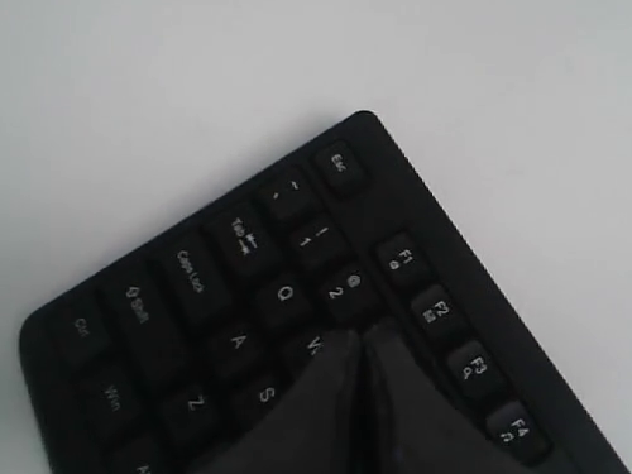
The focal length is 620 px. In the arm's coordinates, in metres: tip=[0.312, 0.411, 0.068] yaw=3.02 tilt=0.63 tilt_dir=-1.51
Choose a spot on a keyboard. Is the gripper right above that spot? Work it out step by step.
Keyboard: pixel (153, 364)
Going straight down, the gripper lands at: (384, 405)
Error right in the picture ≈ -0.069 m
Error up in the picture ≈ 0.012 m
Picture right, in the arm's axes = (cos(yaw), sin(yaw)) = (cos(3.02), sin(3.02)) = (-0.993, 0.121)
Picture up, in the arm's axes = (-sin(yaw), cos(yaw)) = (-0.121, -0.993)
Move = error right × picture right + error up × picture up = -0.069 × (-0.993, 0.121) + 0.012 × (-0.121, -0.993) = (0.067, -0.020) m
New position = tip + move = (0.312, 0.411) + (0.067, -0.020) = (0.379, 0.391) m
Distance to move = √(0.067² + (-0.020)²) = 0.070 m
Lined up (within 0.02 m)? 0.070 ≥ 0.02, so no
